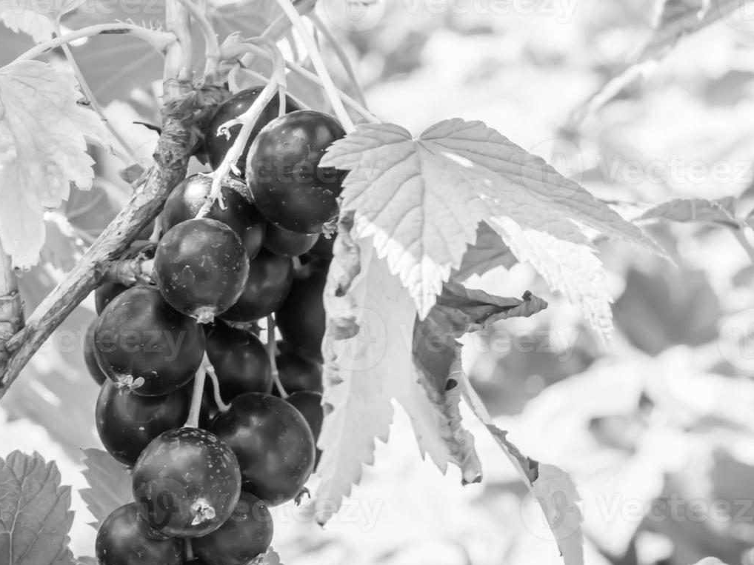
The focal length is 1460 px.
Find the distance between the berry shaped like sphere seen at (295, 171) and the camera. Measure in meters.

Approx. 0.136m.

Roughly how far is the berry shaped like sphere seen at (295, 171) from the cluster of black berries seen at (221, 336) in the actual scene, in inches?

Approx. 1.0in.

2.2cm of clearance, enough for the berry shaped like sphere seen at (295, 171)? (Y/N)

Y.

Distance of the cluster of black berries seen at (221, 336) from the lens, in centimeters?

Approx. 15.4cm.

